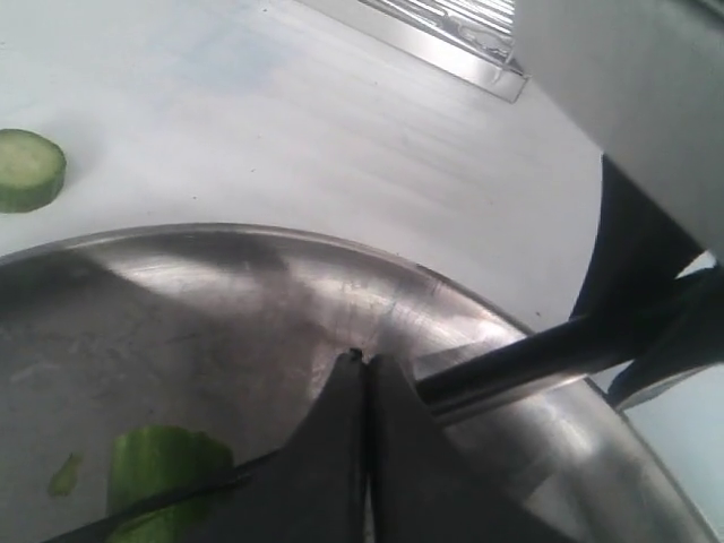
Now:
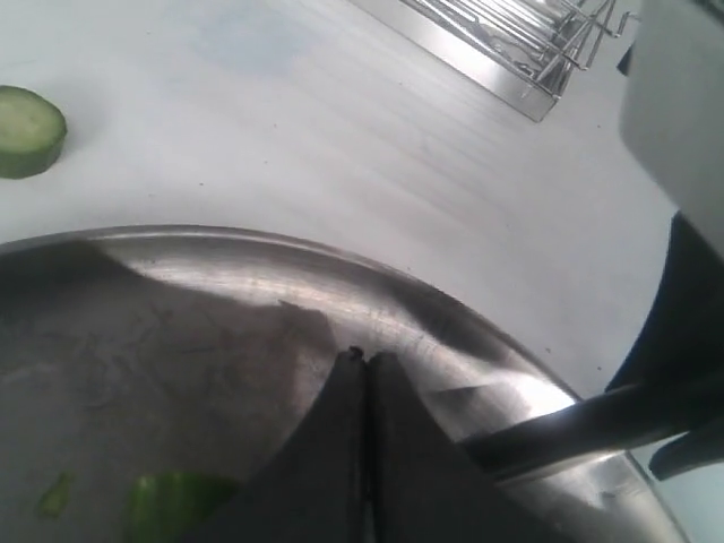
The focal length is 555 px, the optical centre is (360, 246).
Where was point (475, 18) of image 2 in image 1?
[444, 12]
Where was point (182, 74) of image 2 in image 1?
[168, 100]
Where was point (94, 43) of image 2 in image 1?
[85, 82]
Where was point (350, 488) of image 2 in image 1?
on the gripper
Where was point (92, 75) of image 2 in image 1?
[85, 111]
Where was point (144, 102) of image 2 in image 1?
[134, 129]
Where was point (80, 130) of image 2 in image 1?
[79, 162]
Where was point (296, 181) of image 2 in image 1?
[282, 184]
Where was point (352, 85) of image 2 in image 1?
[328, 90]
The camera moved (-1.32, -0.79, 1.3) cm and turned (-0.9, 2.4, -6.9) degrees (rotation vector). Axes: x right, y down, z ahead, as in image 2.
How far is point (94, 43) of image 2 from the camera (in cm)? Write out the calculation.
Match in image 1: (85, 82)
Lens distortion: small
Without the rotation = (85, 82) rotated by (0.9, -2.4, 6.9) degrees = (77, 35)
Shift in x = 77 − 94 = -17 px
Pixels from centre = 77 − 360 = -283 px
Depth = (focal length × move right − pixels from centre × move ahead) / shift = (555 × (-1.32) − (-283) × 1.3) / (-17) = (-732.6 − (-367.9)) / (-17) = -364.7 / (-17) = 21.5 cm
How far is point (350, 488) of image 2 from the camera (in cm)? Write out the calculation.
Match in image 1: it moves with the camera, so can't triangulate
Estimated depth ≈ 7.0 cm
